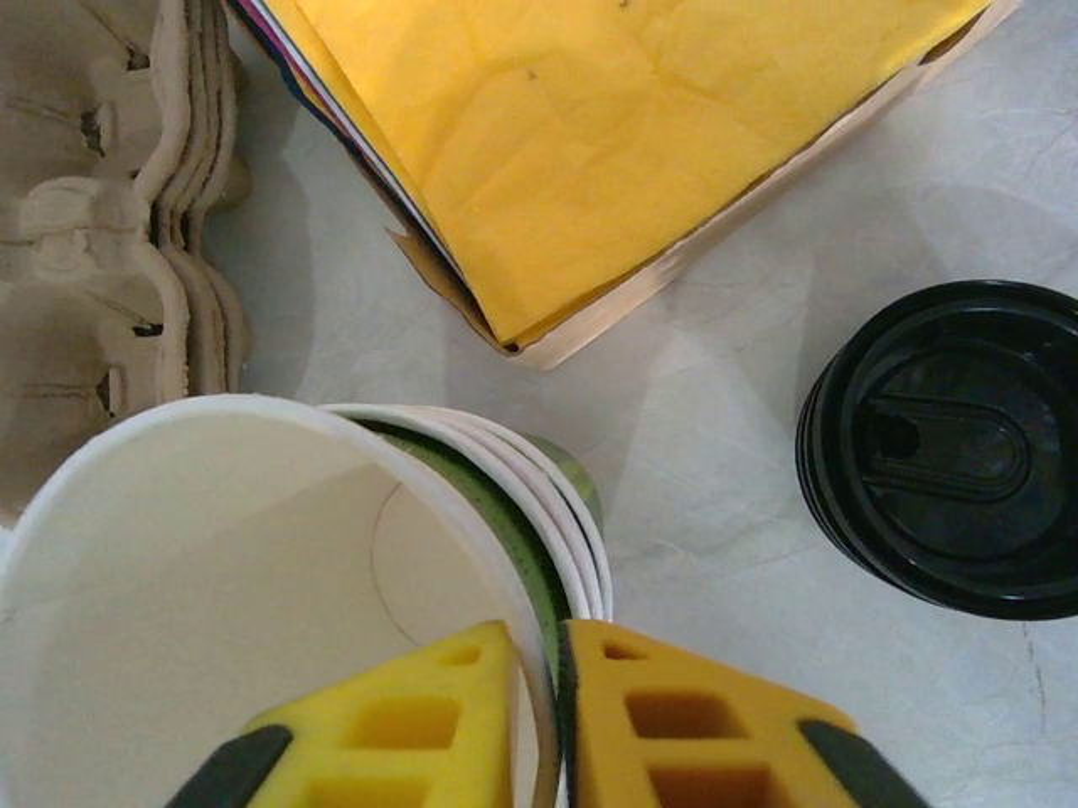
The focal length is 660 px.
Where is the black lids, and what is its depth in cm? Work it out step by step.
Location: (944, 446)
Opposite edges: (936, 287), (936, 603)
Span in pixels = 603 - 287 = 316 px
Actual span ≈ 8.7 cm
Distance from the camera = focal length × actual span / span in pixels = 660 × 8.7 / 316 = 18.2 cm
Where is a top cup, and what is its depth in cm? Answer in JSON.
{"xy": [253, 556], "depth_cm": 13.8}
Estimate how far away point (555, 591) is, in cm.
11.8
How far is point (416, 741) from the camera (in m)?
0.071
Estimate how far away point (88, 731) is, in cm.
10.8
